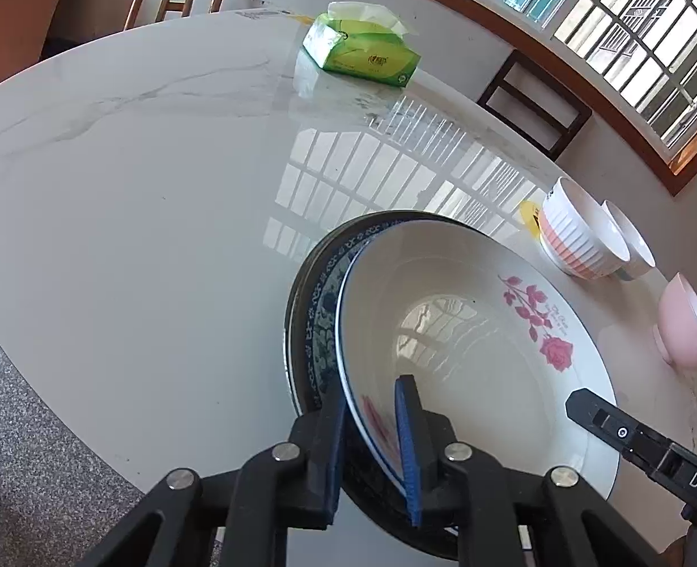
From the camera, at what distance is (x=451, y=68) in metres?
0.97

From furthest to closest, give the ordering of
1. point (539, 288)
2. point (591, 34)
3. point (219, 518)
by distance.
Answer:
point (591, 34), point (539, 288), point (219, 518)

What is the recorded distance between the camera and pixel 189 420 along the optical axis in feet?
0.41

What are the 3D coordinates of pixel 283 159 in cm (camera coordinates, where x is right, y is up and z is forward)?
(-4.8, 9.0, 24.0)

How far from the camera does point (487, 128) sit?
49.5cm

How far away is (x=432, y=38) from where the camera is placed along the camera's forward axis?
0.91 meters

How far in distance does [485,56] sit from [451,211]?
3.209 feet

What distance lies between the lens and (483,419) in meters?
0.15

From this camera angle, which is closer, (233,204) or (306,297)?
(306,297)

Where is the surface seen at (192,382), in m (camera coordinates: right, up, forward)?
(-0.067, -0.041, 0.133)

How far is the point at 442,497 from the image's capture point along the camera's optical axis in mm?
66

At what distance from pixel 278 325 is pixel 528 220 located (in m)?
0.31

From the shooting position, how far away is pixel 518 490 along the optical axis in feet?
0.21

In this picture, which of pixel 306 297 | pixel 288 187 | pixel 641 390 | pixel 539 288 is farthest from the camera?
pixel 641 390

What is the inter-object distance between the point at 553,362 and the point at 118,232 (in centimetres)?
26.1

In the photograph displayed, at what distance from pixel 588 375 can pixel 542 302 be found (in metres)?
0.06

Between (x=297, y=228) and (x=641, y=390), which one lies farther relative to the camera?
(x=641, y=390)

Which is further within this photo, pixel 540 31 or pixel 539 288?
pixel 540 31

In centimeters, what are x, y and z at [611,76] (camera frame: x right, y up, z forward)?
(99.2, 81.1, 86.8)

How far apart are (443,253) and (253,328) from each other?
107 millimetres

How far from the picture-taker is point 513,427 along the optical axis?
0.509 feet

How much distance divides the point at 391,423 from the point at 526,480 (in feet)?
0.20

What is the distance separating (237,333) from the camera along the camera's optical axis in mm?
155
